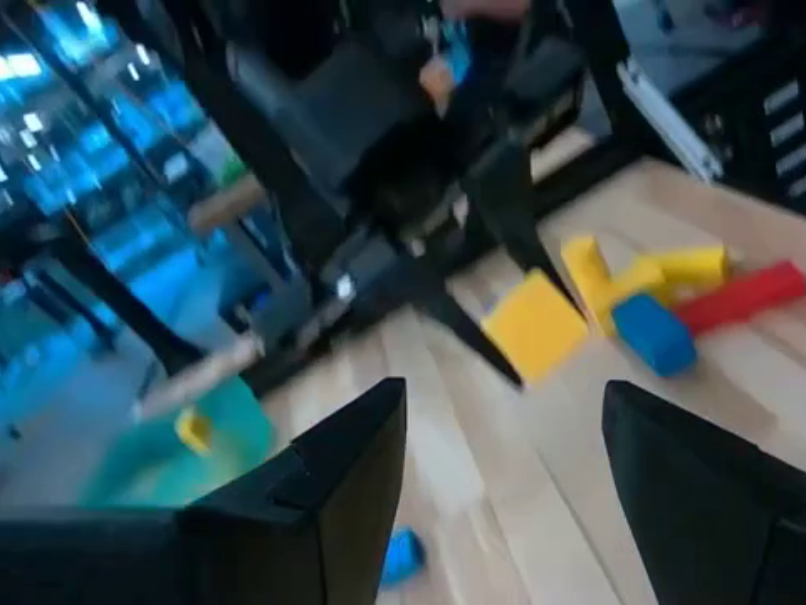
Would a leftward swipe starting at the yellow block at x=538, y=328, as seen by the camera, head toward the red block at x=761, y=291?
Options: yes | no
no
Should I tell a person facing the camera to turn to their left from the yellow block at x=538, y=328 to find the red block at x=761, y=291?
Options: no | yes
yes
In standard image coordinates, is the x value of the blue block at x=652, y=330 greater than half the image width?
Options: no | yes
yes
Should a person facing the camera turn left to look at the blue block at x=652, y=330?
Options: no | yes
yes
